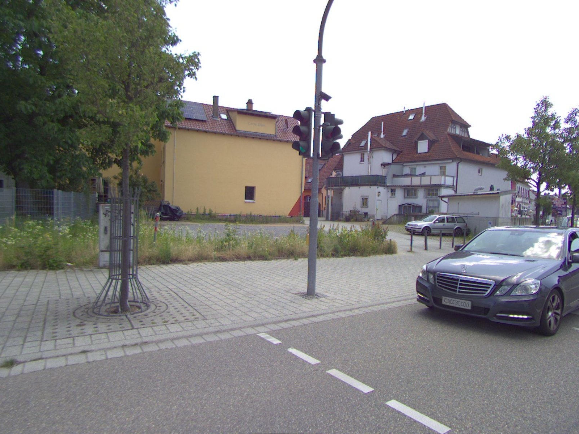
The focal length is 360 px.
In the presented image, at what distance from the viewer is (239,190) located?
28.8 metres

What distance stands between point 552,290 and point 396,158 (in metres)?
39.5

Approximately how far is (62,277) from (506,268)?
7.79 m

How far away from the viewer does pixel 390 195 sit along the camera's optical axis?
132ft

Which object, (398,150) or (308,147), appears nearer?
(308,147)

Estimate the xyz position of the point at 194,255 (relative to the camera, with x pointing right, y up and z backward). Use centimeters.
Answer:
(-275, -107, -1022)

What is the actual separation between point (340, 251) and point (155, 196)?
16.8m

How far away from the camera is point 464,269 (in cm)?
574

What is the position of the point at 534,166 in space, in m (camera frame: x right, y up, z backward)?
(9.74, 1.93, -14.47)

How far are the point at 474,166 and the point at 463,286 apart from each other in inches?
1583

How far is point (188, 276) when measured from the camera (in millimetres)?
7648

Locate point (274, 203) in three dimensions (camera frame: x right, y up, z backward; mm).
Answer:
(-1281, 1074, -30122)

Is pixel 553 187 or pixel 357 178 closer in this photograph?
pixel 553 187

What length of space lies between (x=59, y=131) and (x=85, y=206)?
6.29 meters

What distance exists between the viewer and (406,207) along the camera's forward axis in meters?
38.8

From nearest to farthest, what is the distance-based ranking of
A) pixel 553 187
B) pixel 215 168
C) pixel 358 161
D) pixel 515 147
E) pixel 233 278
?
pixel 233 278 < pixel 515 147 < pixel 553 187 < pixel 215 168 < pixel 358 161

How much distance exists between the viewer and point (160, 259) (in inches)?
378

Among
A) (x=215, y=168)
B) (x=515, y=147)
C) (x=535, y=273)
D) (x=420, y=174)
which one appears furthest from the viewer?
(x=420, y=174)

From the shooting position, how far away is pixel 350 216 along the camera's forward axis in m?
39.1

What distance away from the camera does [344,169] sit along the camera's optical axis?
45628 mm

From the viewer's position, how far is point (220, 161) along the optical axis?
2796cm

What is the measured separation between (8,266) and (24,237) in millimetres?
859
